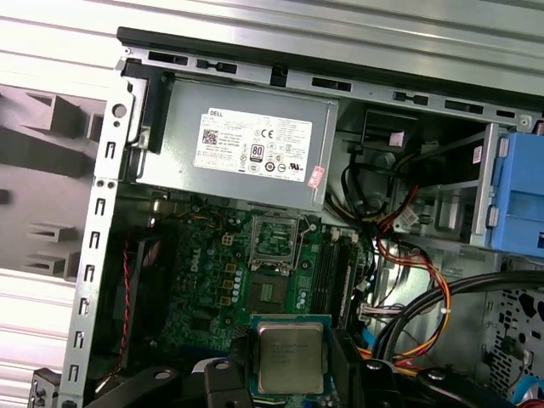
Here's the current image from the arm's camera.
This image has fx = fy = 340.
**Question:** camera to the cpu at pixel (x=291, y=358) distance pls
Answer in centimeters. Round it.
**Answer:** 15

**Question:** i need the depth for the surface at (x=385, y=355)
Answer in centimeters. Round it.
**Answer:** 31

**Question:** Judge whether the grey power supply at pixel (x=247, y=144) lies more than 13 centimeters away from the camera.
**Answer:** Yes

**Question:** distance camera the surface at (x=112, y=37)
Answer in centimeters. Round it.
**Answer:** 40

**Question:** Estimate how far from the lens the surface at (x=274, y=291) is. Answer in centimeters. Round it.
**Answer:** 37

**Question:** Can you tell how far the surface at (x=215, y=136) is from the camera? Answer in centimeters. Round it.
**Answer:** 23

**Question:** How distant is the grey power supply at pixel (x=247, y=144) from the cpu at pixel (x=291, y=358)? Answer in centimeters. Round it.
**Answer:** 14

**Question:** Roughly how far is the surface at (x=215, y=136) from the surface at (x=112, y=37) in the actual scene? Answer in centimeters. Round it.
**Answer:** 27

